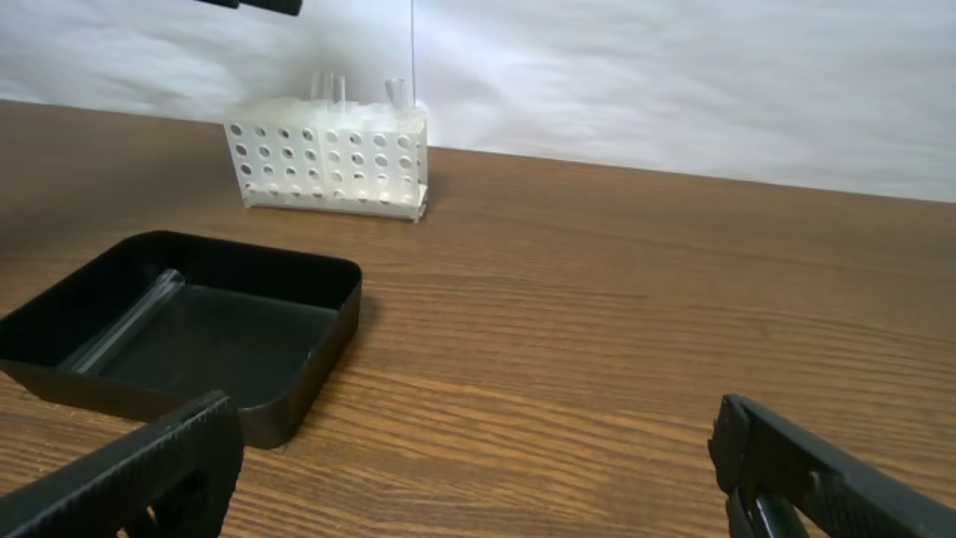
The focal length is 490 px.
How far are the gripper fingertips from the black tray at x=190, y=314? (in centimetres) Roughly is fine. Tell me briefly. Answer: About 33 centimetres straight-line.
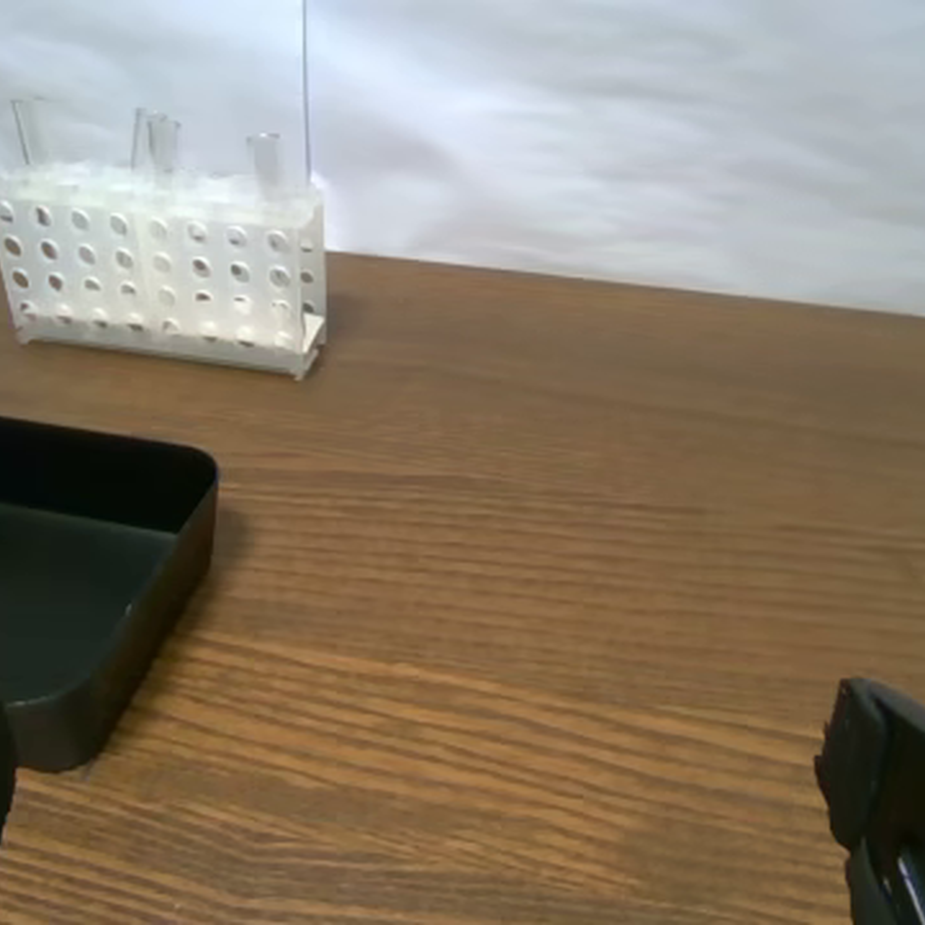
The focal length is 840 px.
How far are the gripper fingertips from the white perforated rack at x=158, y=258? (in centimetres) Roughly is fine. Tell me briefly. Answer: About 39 centimetres straight-line.
